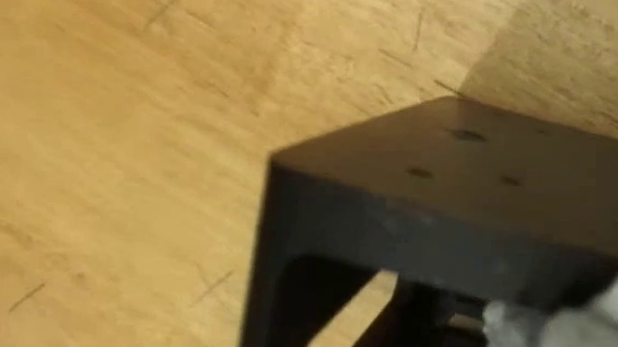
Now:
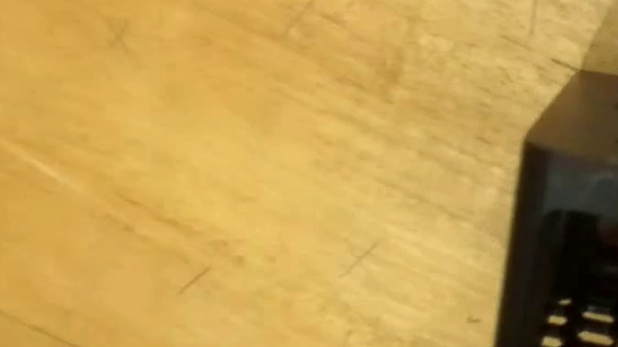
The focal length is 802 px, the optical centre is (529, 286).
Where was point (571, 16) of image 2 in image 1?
[459, 36]
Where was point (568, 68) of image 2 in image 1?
[450, 92]
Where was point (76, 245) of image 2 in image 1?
out of view
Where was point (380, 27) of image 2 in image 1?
[250, 30]
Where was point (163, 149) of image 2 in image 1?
[5, 145]
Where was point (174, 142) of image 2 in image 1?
[17, 139]
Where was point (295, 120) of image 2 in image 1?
[152, 126]
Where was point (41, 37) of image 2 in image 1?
out of view
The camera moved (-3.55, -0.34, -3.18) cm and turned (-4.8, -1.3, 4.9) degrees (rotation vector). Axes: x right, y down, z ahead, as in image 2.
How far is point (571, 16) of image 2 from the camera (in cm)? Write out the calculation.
Same point in image 1: (459, 36)
Lens distortion: small
With the camera's turn undone = (459, 36) rotated by (4.8, 1.3, -4.9) degrees = (451, -33)
Disparity in x = 451 - 571 = -120 px
Pixels from centre = 451 - 529 = -78 px
Depth = (focal length * move right - pixels from centre * move ahead) / disparity = (802 * (-3.55) - (-78) * (-3.18)) / (-120) = (-2847.1 - 248.04) / (-120) = -3095.14 / (-120) = 25.8 cm
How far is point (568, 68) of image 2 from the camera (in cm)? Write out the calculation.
Same point in image 1: (450, 92)
Lens distortion: small
With the camera's turn undone = (450, 92) rotated by (4.8, 1.3, -4.9) degrees = (447, 27)
Disparity in x = 447 - 568 = -121 px
Pixels from centre = 447 - 529 = -82 px
Depth = (focal length * move right - pixels from centre * move ahead) / disparity = (802 * (-3.55) - (-82) * (-3.18)) / (-121) = (-2847.1 - 260.76) / (-121) = -3107.86 / (-121) = 25.7 cm
